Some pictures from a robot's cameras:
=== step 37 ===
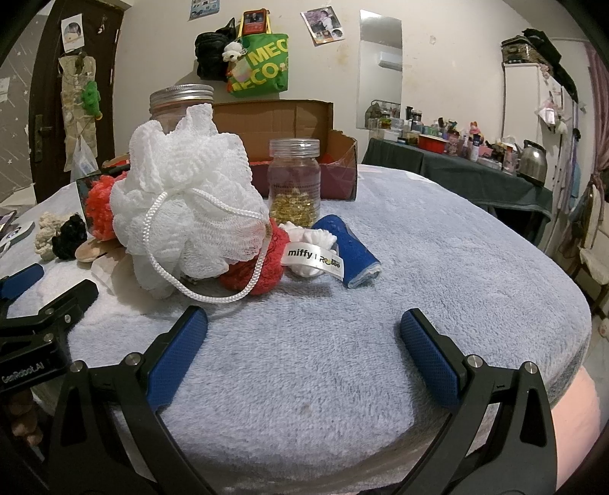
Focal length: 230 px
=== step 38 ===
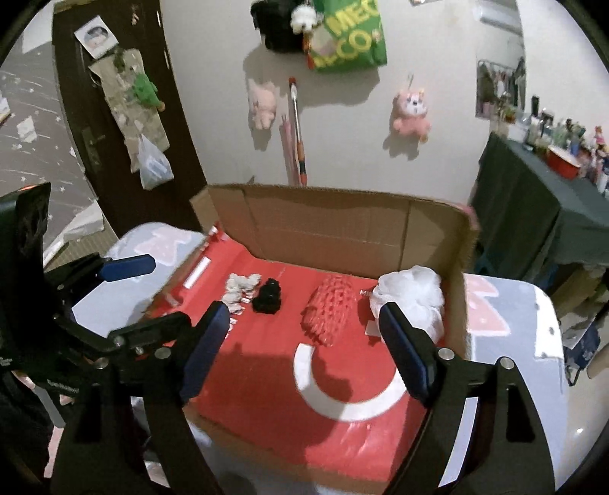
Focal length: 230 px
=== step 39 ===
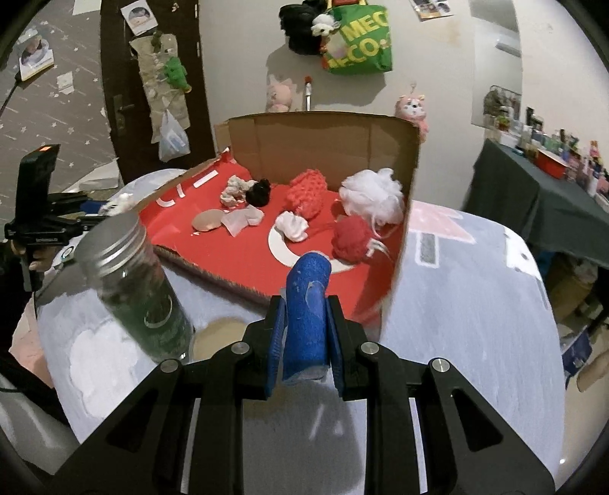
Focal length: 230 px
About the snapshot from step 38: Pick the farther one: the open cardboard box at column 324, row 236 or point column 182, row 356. The open cardboard box at column 324, row 236.
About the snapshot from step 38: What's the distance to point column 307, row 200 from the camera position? About 27.7 cm.
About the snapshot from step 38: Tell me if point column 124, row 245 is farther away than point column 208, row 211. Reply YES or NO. YES.
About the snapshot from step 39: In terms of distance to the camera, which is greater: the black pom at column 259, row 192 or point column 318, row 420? The black pom at column 259, row 192.
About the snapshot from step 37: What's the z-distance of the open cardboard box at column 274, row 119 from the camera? About 44.8 cm.
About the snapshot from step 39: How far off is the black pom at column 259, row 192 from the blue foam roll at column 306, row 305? About 28.4 cm.
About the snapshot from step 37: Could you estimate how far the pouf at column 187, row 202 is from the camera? About 9.1 cm.
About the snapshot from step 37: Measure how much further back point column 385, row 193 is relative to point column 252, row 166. About 7.3 cm.
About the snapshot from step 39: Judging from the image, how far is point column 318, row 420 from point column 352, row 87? About 134.9 cm.
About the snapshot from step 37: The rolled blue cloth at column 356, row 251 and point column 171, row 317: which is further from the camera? The rolled blue cloth at column 356, row 251.
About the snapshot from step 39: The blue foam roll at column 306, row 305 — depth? About 10.6 cm.
